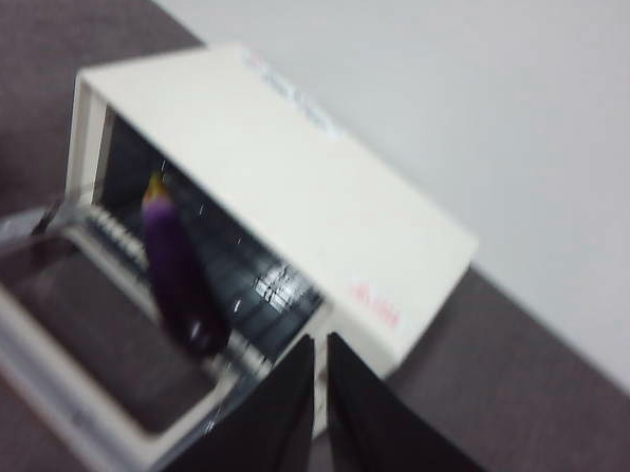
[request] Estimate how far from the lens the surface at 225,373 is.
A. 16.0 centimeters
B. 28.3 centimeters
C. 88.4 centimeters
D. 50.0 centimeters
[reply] D
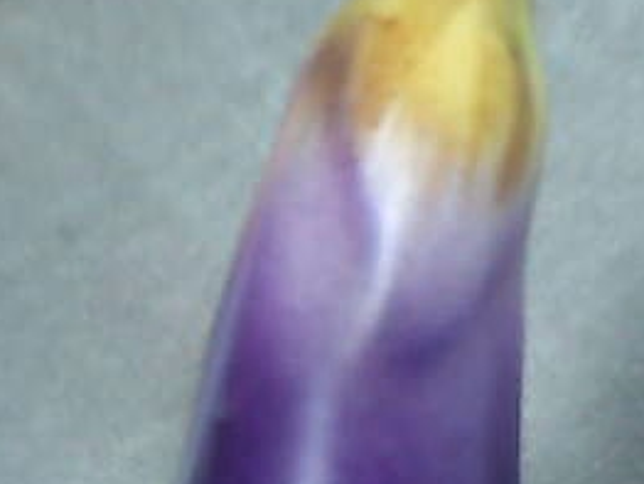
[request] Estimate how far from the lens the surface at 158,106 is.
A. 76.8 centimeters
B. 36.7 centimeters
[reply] B
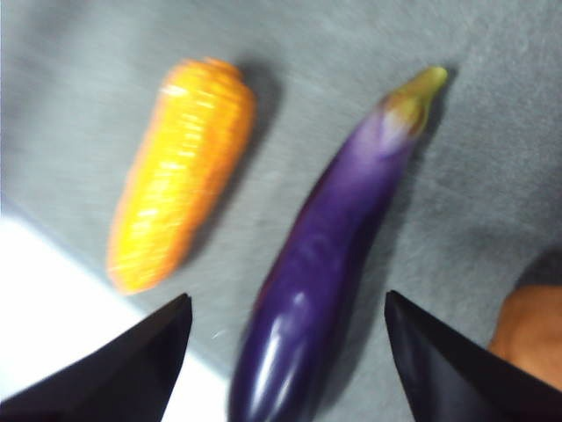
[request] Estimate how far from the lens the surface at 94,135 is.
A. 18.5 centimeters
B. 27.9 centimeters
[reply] B
